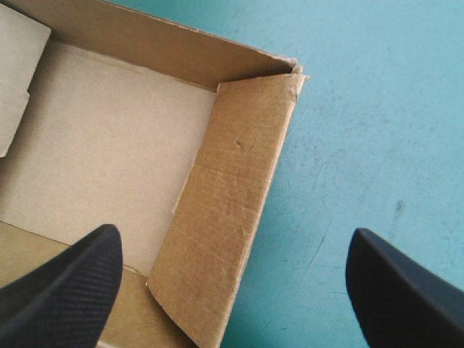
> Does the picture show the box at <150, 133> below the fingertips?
No
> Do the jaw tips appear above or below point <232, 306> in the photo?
Above
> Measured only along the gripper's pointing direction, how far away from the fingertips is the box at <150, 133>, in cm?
21.4 centimetres
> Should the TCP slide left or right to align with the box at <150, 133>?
Left
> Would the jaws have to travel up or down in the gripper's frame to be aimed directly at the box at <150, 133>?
Down
